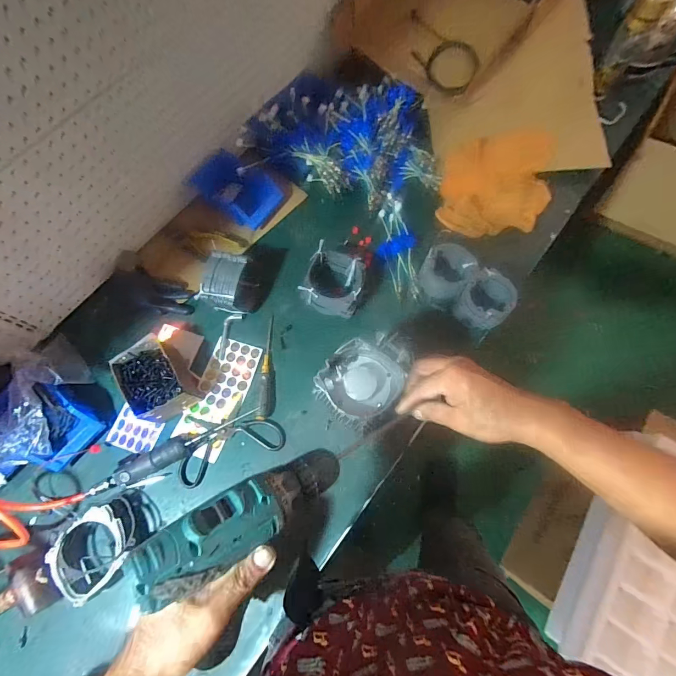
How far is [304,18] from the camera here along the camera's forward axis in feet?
2.78

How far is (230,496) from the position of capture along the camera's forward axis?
0.30 meters

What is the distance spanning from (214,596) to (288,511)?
0.276ft

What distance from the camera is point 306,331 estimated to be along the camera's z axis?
31.84 inches

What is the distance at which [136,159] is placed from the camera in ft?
2.42

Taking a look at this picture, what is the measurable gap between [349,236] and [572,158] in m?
0.58

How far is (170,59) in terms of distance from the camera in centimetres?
66.8

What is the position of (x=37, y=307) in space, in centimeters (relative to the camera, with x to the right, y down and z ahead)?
(-62.9, -6.4, 75.7)

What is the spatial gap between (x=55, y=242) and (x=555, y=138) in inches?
43.96

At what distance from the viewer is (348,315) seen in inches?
30.99

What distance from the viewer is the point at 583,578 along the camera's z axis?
798mm

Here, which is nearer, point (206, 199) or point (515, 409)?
point (515, 409)

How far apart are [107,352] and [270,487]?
0.63 m

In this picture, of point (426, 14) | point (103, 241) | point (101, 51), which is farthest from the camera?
point (426, 14)

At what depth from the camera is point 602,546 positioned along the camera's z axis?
76.9cm

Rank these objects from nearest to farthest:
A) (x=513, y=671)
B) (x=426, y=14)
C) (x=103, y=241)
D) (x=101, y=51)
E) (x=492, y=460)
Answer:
(x=513, y=671) → (x=101, y=51) → (x=103, y=241) → (x=426, y=14) → (x=492, y=460)

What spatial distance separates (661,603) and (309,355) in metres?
0.85

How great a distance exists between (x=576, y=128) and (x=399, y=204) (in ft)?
1.57

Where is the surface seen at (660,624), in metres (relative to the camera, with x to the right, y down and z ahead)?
(0.629, 0.557, 0.705)

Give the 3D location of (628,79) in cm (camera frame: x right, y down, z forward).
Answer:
(74.3, -66.2, 92.6)

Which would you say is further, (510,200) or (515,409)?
(510,200)

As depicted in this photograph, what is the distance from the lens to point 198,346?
80.9cm

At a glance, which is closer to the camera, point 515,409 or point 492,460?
point 515,409
